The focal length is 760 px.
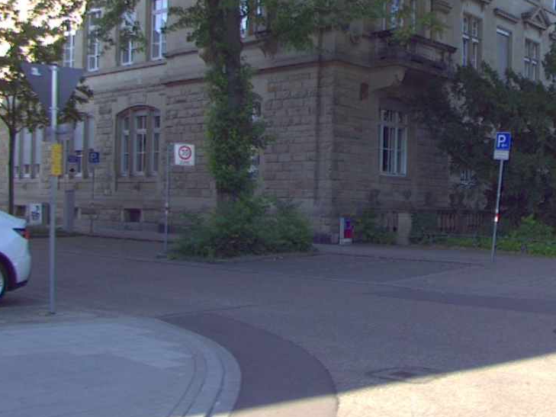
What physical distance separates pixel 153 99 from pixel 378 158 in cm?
1068

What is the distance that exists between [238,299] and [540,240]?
42.6ft

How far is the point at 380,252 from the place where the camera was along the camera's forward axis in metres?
20.7

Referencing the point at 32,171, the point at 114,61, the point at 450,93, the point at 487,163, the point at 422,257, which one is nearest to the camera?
the point at 422,257

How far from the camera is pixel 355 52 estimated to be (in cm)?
2531

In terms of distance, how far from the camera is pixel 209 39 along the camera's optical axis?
840 inches

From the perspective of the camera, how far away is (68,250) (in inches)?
881

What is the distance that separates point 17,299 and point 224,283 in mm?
3685

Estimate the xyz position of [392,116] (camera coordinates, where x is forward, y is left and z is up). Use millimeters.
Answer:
(27777, -4270, 3284)

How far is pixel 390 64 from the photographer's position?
83.3ft

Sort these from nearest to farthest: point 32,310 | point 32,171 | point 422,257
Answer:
point 32,310
point 422,257
point 32,171

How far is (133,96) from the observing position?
33.4 meters

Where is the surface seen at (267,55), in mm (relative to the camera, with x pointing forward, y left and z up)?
(26694, 344, 5201)

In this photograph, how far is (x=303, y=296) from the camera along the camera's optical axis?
12.1m

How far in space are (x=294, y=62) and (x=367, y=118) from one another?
10.1ft

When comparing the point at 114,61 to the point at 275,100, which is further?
the point at 114,61

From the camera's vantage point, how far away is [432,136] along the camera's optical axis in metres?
28.9

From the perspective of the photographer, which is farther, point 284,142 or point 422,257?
point 284,142

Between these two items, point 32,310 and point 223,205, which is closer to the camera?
point 32,310

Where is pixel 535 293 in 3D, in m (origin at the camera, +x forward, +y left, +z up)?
(13.44, -4.68, -1.47)

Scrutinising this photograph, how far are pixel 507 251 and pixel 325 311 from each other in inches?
491

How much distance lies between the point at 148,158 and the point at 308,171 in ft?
32.9

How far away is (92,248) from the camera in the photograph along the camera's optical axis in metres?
23.4
